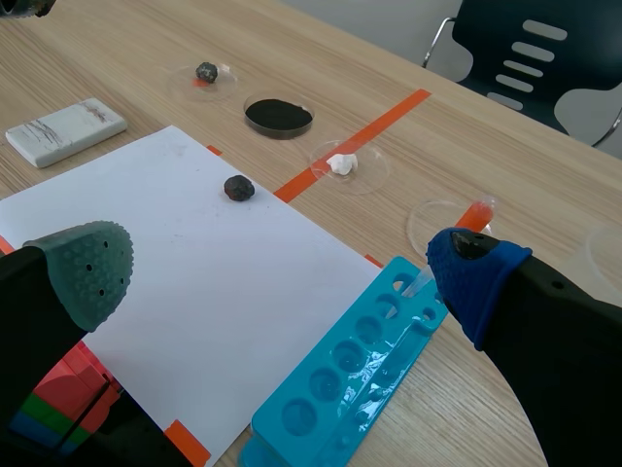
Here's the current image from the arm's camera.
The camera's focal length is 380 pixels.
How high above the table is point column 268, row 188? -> 0.0 cm.
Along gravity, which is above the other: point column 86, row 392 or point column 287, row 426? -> Point column 287, row 426.
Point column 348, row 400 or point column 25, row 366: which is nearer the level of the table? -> Point column 348, row 400.
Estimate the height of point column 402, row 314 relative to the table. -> 7.2 cm.
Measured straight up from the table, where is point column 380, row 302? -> 6.8 cm.
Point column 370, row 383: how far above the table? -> 6.9 cm.
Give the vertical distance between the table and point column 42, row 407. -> 4.1 cm.
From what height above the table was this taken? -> 28.4 cm.
